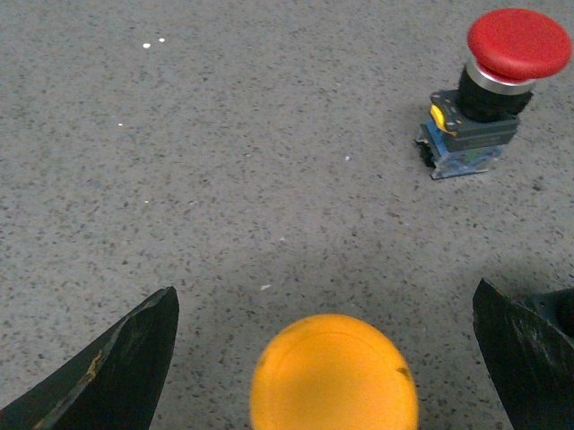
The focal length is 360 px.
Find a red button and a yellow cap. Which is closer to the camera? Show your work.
Red button: pixel (517, 44), depth ≈ 13.8 cm
Yellow cap: pixel (329, 374), depth ≈ 8.1 cm
Comparison: 8.1 < 13.8
Answer: yellow cap
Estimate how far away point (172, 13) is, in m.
0.27
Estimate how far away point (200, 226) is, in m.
0.18
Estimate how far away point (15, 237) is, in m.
0.18
